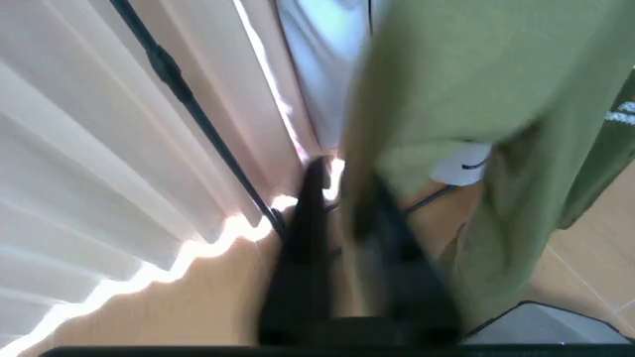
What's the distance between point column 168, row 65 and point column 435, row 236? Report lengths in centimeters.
89.7 centimeters

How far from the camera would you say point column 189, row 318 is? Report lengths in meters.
1.088 meters

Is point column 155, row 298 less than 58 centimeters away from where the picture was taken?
no

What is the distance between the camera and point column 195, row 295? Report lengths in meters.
1.122 meters

